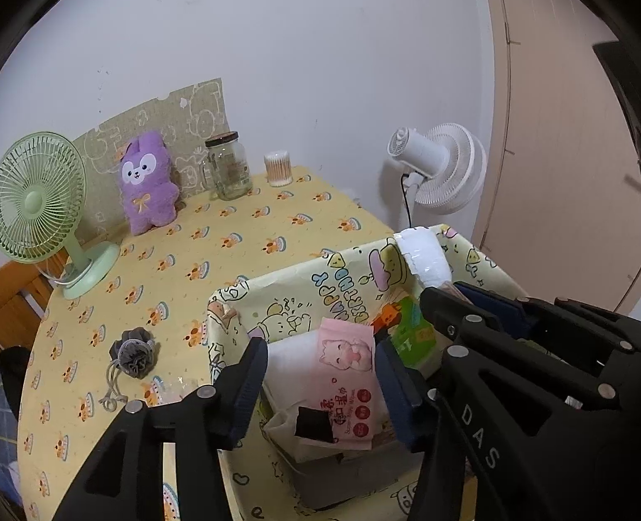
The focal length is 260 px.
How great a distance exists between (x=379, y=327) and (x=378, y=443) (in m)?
0.092

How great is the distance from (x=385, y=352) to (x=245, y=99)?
624mm

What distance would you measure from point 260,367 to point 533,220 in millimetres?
1152

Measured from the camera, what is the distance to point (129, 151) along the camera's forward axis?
409mm

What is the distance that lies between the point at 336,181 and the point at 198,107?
1.448 feet

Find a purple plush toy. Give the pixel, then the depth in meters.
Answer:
[148, 180], 0.422 meters

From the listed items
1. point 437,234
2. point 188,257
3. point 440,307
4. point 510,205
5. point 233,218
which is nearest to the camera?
point 440,307

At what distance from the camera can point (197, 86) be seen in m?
0.436

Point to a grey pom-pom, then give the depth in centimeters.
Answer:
(133,357), 19.0 centimeters

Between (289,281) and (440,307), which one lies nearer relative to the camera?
(440,307)

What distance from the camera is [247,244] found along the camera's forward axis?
0.373m

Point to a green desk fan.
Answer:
[38,203]

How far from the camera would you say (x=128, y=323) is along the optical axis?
266 mm

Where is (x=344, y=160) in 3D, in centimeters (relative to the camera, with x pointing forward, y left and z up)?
(71.2, -7.1, 29.5)

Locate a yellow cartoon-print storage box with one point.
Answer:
(316,286)

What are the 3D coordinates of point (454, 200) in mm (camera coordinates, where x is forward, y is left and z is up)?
(593, -348, 162)

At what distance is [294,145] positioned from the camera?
627 mm

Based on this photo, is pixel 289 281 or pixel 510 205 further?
pixel 510 205

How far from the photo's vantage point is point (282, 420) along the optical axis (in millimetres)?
121

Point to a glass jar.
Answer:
(229,166)

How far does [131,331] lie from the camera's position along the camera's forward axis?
0.708ft

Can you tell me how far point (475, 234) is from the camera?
1.147 m

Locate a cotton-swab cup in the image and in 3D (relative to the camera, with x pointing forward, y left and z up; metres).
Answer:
[279,169], at (0.523, 0.088, 0.197)
